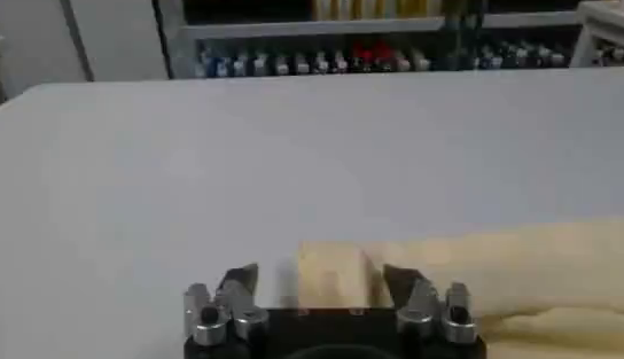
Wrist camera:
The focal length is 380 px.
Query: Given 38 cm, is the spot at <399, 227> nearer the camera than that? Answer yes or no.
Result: Yes
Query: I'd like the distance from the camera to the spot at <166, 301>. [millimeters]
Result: 239
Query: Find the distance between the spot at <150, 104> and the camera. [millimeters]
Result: 511
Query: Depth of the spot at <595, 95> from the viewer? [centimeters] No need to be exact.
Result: 51
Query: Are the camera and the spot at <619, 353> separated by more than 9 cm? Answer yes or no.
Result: Yes
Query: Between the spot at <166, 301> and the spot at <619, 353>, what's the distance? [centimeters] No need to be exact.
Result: 26
